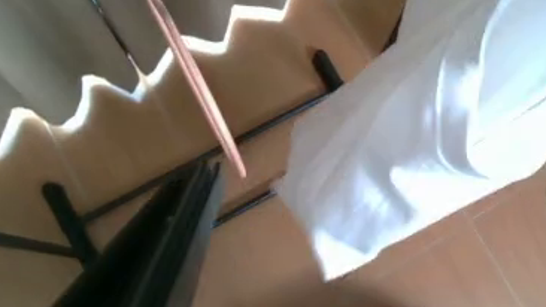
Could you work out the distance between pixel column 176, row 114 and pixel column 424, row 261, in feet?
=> The actual distance between pixel column 176, row 114 and pixel column 424, row 261 is close to 2.5 ft.
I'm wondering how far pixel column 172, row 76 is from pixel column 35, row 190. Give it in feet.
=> The distance of pixel column 35, row 190 from pixel column 172, row 76 is about 1.4 ft.
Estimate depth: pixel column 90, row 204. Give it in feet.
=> The distance from the camera to pixel column 90, row 204 comes out to 4.2 ft.
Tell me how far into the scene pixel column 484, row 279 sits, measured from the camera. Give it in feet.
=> The range from the camera to pixel column 484, row 279 is 4.0 ft.
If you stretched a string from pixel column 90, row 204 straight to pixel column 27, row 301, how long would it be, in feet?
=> In the real scene, pixel column 90, row 204 and pixel column 27, row 301 are separated by 0.9 ft, point to point.
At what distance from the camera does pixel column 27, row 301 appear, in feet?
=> Pixel column 27, row 301 is at a depth of 4.1 ft.
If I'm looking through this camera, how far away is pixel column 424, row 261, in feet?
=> The range from the camera to pixel column 424, row 261 is 4.1 ft.
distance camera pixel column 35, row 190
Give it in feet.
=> The scene depth at pixel column 35, row 190 is 4.2 ft.
